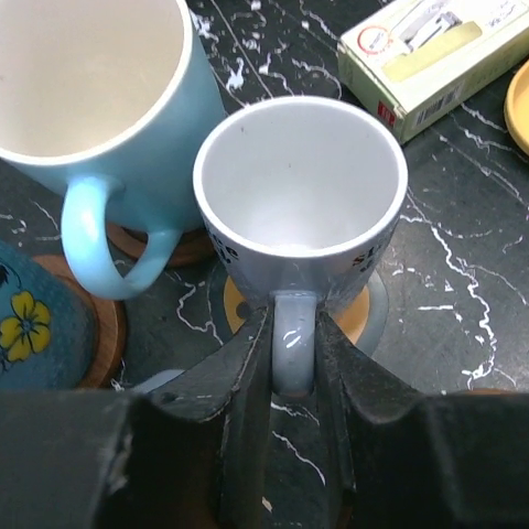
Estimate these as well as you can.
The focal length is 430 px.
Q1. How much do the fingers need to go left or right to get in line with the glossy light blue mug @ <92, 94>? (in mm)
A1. left 89 mm

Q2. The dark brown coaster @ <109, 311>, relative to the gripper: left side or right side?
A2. left

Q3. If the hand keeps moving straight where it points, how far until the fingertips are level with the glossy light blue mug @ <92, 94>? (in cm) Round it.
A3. 10 cm

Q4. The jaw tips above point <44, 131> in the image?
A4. no

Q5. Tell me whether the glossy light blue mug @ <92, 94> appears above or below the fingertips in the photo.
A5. above

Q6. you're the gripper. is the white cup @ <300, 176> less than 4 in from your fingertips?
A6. yes

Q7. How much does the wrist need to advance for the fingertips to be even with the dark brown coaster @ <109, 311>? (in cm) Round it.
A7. 4 cm

